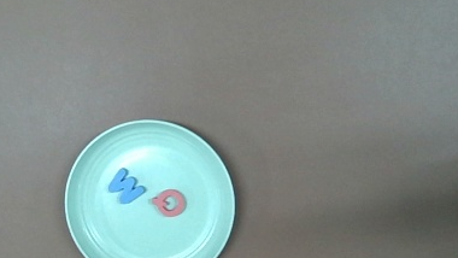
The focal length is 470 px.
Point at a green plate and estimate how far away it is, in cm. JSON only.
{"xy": [148, 197], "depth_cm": 56.6}
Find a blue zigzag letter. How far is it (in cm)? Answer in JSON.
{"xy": [124, 185], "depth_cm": 56.2}
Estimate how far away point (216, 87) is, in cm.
54.6
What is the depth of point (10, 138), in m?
0.57
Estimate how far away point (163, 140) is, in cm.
54.9
